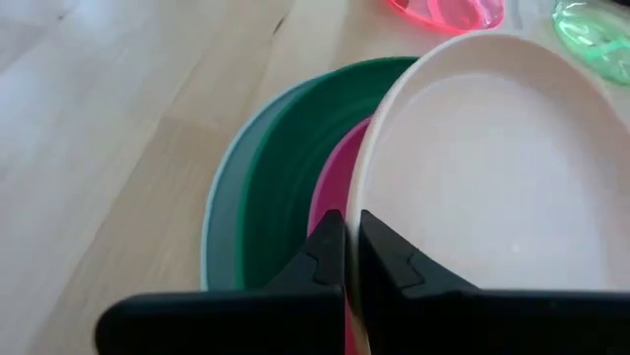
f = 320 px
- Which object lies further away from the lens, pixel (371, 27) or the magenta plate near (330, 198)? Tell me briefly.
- Pixel (371, 27) is the more distant one.
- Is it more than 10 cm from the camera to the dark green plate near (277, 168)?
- Yes
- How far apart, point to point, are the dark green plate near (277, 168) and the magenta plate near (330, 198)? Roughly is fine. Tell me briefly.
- It comes to 3 cm.
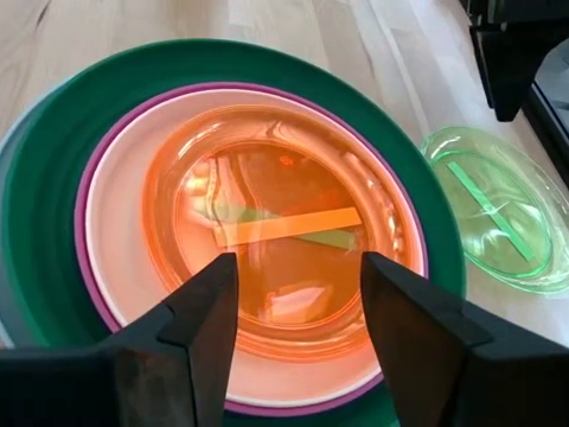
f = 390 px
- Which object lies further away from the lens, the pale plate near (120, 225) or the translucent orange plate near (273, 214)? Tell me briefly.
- The translucent orange plate is the more distant one.
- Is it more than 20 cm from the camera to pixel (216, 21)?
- Yes
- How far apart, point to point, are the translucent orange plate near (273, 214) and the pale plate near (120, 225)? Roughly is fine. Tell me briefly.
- It comes to 8 cm.
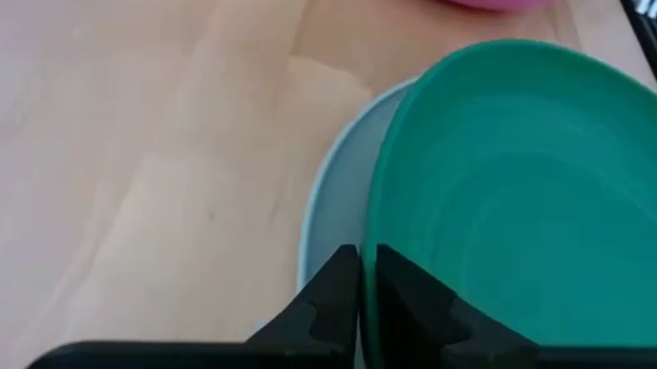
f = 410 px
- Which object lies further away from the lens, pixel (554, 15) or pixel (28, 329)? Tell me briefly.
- Pixel (554, 15) is the more distant one.
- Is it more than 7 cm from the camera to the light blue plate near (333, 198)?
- Yes
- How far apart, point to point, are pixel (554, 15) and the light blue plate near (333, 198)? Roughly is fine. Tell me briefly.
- It comes to 28 cm.
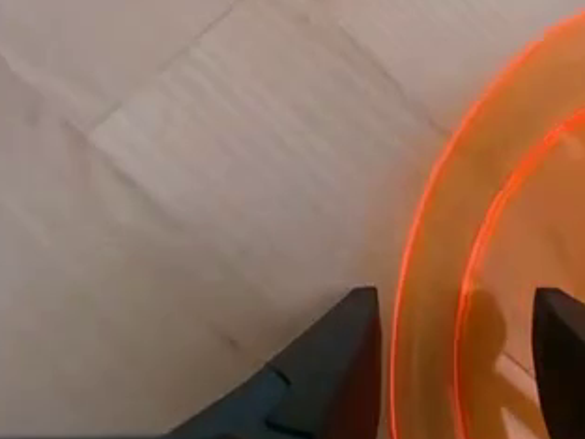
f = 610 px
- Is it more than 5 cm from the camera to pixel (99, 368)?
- Yes
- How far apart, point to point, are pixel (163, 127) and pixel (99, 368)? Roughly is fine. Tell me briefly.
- It comes to 4 cm.
